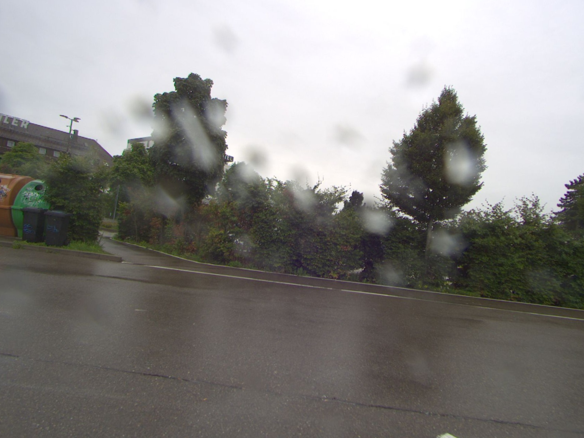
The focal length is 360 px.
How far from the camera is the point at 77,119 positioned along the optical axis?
40.2m

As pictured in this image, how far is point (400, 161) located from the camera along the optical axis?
11.5 metres

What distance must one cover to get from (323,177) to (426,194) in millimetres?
3461

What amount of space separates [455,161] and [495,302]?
4508mm

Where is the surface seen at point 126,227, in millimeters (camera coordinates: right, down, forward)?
(-7625, 413, 17171)

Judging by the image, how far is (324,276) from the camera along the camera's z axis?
1123 cm

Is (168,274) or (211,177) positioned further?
(211,177)

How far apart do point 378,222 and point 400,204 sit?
146 cm

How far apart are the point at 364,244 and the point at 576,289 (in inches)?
311

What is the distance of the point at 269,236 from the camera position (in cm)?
1131

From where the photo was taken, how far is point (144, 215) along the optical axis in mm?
17591

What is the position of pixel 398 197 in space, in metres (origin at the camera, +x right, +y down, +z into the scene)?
(3.58, -0.70, 11.92)

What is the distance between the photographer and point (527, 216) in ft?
39.3

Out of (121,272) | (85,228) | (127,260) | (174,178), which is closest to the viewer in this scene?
(121,272)

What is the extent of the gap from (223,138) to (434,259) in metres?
9.46

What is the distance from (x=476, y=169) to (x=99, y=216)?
11613 millimetres

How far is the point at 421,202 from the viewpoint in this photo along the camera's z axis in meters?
11.6

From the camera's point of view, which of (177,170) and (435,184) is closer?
(435,184)

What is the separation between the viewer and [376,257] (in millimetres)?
11785

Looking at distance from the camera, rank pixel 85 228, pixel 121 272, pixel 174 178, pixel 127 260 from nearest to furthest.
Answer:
pixel 121 272 < pixel 127 260 < pixel 85 228 < pixel 174 178

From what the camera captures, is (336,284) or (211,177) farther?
(211,177)

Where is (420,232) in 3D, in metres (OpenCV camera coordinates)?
(4.37, 0.43, 12.00)

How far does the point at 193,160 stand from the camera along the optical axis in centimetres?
1388
